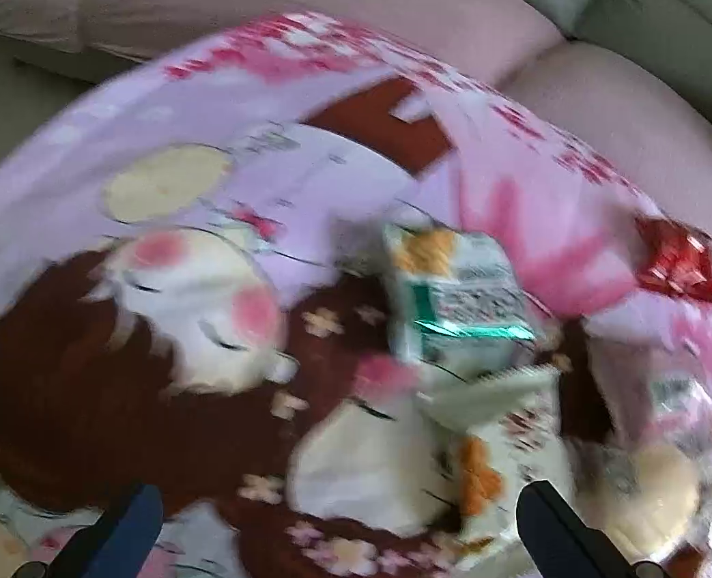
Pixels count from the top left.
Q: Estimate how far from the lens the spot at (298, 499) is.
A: 14.3 centimeters
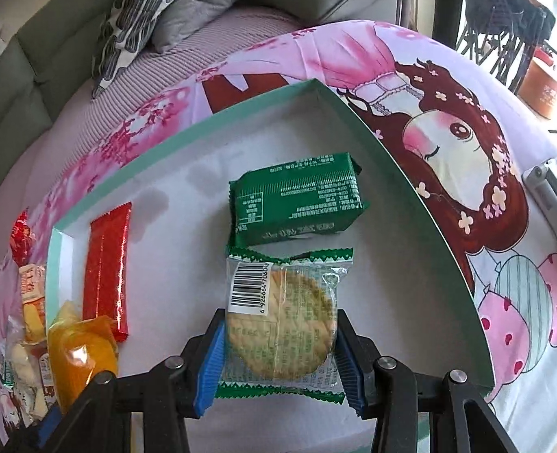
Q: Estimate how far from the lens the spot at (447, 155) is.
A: 14.8 centimeters
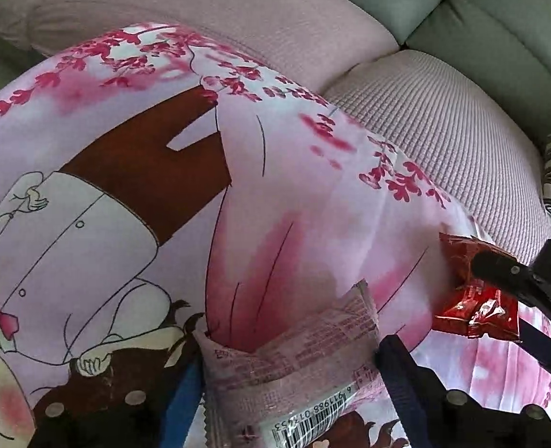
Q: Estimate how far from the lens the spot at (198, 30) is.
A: 29.9 centimeters
